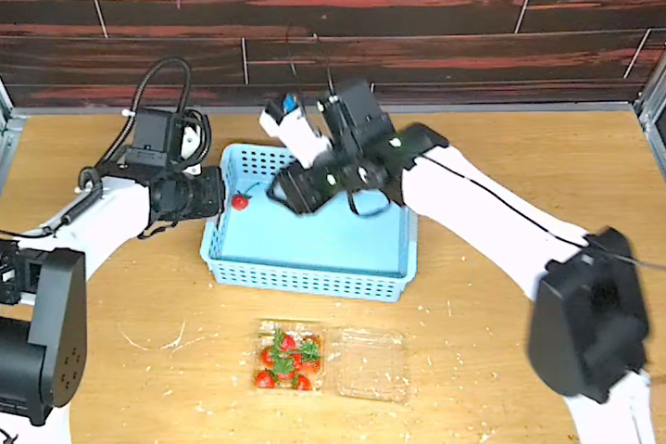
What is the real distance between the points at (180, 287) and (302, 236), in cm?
19.9
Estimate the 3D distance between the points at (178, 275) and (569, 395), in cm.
60.0
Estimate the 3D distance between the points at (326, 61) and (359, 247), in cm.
34.1
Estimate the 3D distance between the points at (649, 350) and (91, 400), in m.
0.67
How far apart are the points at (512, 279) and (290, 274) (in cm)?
38.9
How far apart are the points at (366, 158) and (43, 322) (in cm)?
36.4
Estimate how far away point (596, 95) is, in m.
1.25
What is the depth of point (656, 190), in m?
1.11
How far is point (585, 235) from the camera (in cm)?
57.6
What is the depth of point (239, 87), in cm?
121.1
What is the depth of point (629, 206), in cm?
109.1
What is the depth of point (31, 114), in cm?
123.3
